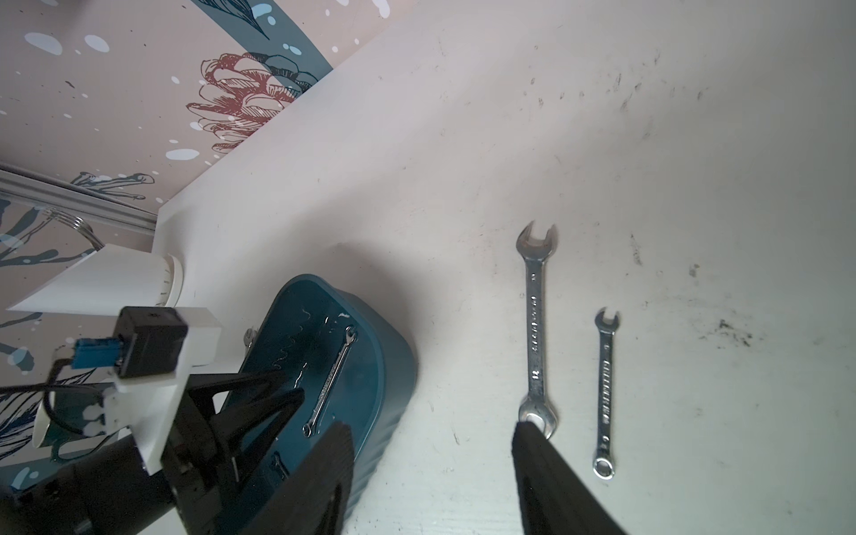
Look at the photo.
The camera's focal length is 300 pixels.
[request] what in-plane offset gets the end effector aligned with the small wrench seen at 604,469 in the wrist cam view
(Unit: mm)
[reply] Move 112 millimetres right and 109 millimetres down to align with the small wrench seen at 604,469.
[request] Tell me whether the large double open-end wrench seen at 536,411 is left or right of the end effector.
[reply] I'm going with right.
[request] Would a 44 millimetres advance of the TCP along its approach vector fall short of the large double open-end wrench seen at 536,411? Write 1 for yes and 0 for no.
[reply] 1
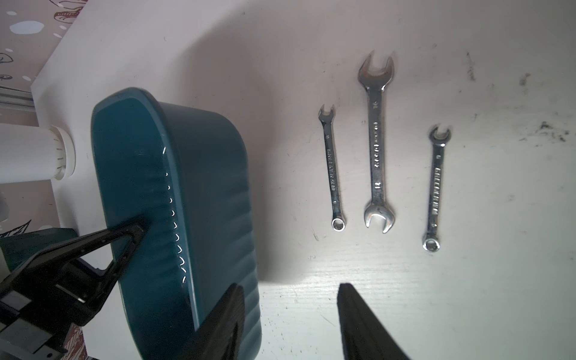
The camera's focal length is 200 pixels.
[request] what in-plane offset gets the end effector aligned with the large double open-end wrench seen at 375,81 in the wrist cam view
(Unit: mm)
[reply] Move 76 millimetres right and 79 millimetres up to align with the large double open-end wrench seen at 375,81.
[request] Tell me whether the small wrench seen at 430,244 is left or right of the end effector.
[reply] I'm going with right.
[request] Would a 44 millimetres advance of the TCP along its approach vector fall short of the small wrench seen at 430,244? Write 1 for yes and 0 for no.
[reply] 1
